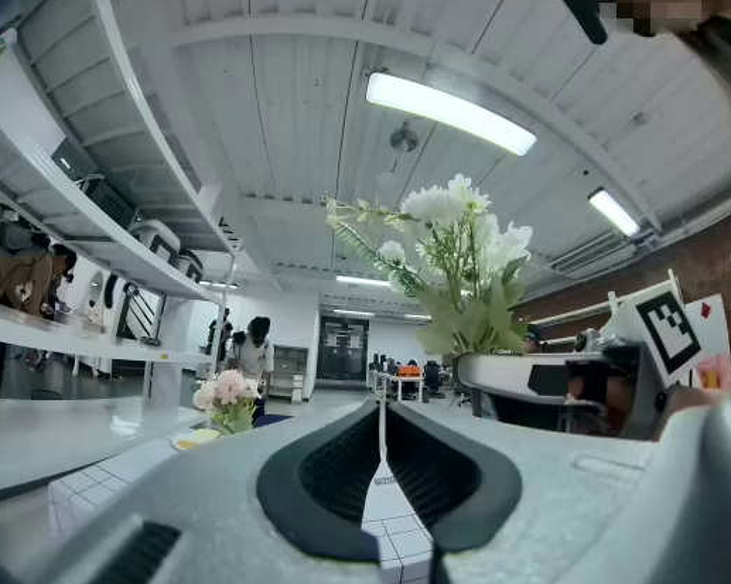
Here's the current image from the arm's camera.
> I'm trying to tell which is farther from the camera, the surface at 280,225 or the surface at 366,357.
The surface at 366,357 is deeper.
> Tell me the distance from the viewpoint to the surface at 276,381. (in cm)
The depth is 465 cm.
> How far from the camera would you say the surface at 361,383 is, in cm?
It's roughly 502 cm from the lens.
